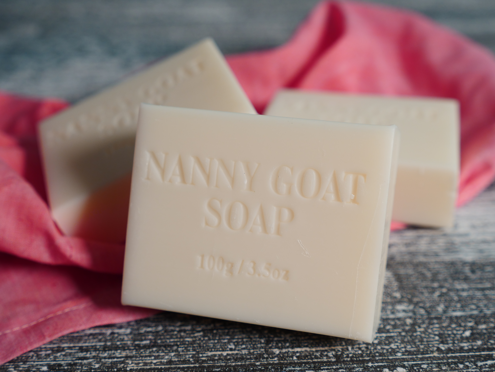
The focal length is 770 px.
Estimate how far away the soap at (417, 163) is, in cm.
29.7
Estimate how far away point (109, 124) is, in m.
0.270
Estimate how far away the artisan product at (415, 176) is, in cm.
29.7
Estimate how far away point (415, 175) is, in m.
0.285
